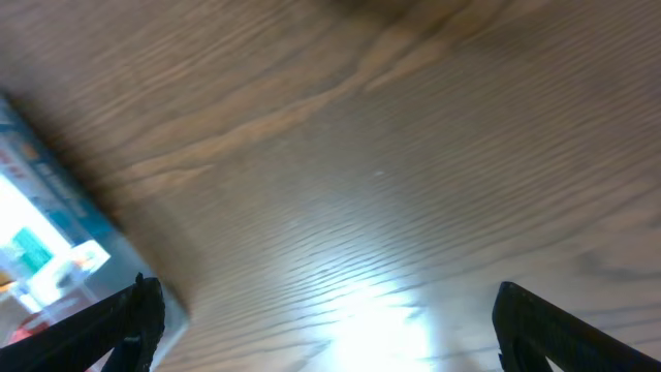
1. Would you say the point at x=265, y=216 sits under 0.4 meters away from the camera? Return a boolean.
true
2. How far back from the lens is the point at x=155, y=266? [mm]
Estimated at 310 millimeters.
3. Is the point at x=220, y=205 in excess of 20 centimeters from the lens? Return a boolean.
true
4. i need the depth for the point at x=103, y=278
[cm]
It's roughly 28.5 centimeters from the lens.
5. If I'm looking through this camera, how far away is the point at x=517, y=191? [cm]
I'd estimate 25.2 centimeters.
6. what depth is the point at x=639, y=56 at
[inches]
It's about 8.9 inches away.
